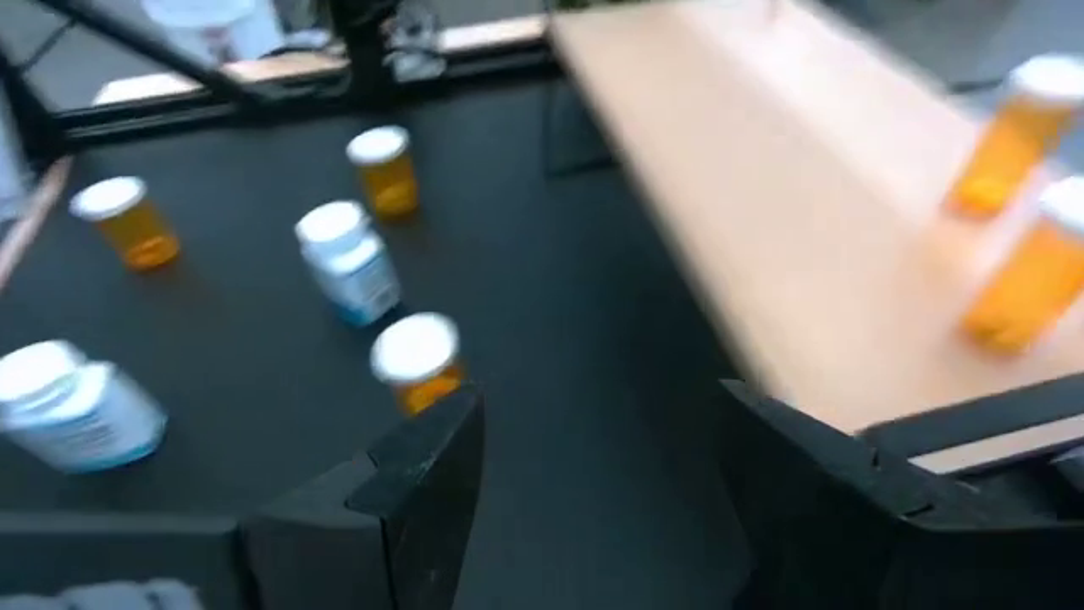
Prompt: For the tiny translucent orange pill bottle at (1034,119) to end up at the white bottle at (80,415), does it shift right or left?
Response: Left.

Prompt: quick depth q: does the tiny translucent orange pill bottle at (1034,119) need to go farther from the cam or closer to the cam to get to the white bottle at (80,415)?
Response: Farther.

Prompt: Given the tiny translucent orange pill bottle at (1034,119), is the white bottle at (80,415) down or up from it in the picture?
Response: Down.

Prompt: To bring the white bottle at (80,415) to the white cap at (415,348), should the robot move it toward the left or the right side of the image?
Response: Right.

